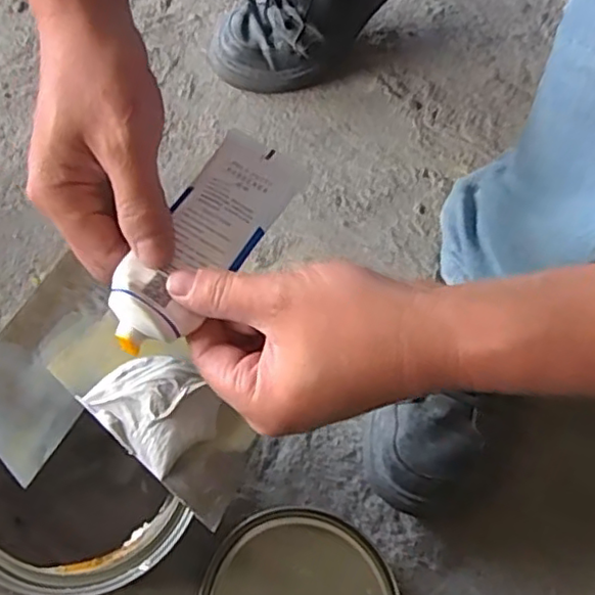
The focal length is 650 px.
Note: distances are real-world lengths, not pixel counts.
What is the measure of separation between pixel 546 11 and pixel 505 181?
457 mm

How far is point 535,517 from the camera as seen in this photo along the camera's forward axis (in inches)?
22.13

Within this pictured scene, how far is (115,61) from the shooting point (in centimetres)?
28.8

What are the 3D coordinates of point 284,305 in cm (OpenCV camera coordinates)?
(-0.7, 0.3, 27.6)

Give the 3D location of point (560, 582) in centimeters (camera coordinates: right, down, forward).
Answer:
(20.3, 22.5, 53.9)

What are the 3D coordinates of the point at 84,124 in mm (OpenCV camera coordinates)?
(-99, -79, 285)

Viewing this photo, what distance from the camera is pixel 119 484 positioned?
1.709 ft

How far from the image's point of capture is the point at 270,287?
0.920 ft

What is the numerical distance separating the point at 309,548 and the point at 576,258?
30.9 centimetres

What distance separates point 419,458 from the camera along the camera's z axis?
1.648ft

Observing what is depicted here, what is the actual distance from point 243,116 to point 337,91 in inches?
4.25

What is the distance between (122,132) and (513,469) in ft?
1.479

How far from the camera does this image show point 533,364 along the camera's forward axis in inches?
10.18

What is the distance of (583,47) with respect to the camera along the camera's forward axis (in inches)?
10.40

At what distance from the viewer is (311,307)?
0.272m

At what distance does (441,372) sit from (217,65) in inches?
20.45

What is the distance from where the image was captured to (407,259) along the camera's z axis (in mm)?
639
